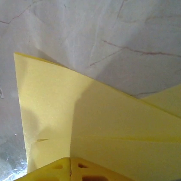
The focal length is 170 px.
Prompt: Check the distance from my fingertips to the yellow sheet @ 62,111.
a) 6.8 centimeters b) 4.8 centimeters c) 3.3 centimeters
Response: c

